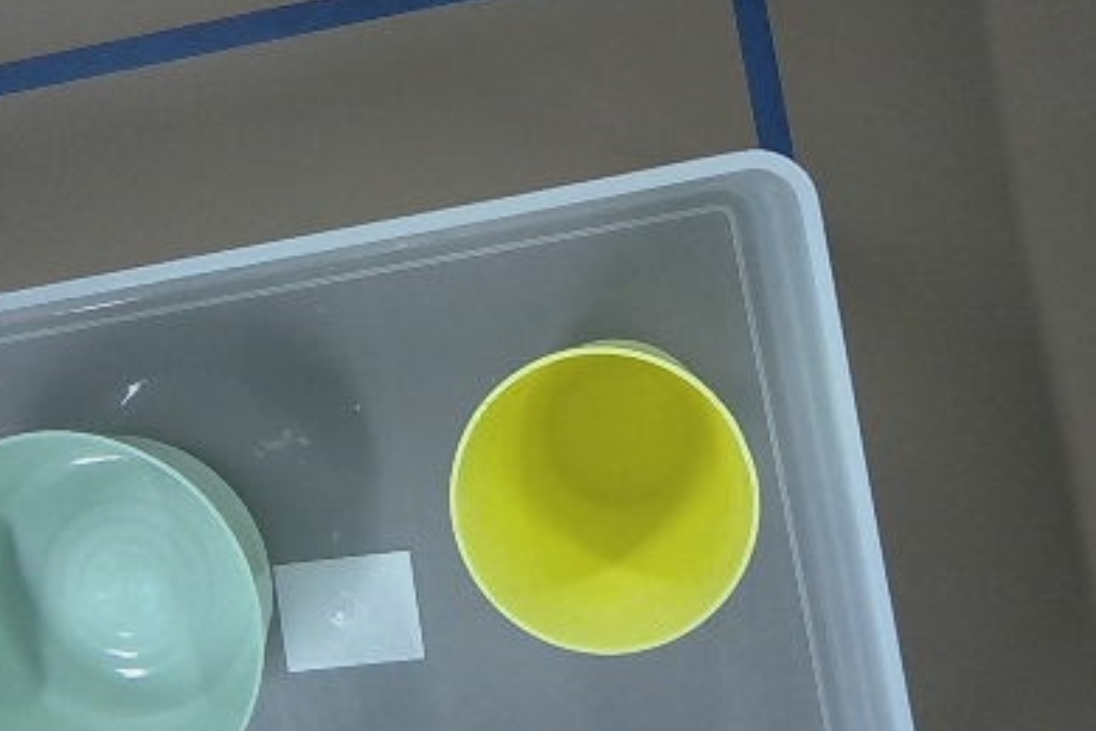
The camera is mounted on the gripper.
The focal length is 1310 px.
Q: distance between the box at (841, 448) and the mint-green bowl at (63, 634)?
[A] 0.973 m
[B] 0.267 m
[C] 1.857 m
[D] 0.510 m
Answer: B
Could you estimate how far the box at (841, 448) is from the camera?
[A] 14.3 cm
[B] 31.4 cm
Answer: B
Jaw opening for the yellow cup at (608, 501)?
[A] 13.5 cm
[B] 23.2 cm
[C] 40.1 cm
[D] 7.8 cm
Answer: D
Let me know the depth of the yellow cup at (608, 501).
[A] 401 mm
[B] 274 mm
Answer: A
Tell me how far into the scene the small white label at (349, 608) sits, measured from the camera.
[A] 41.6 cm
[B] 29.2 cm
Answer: A
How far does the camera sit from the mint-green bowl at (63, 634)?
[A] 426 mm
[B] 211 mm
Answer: A
